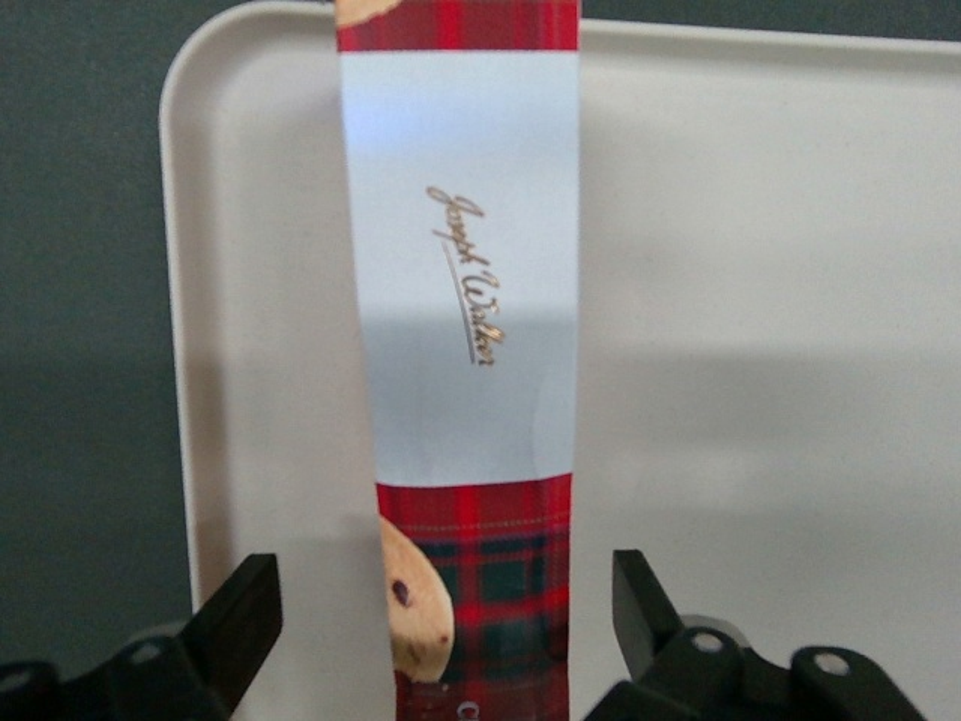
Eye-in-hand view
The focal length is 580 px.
(1) Depth estimate for the box at pixel column 496, row 571, please. In mm, please. Leave out the unit.
Solution: 128
(2) For alignment with the box at pixel column 496, row 571, what lateral step should the arm take? In mm, please. Leave out the unit. Count right as positive.
Solution: +14
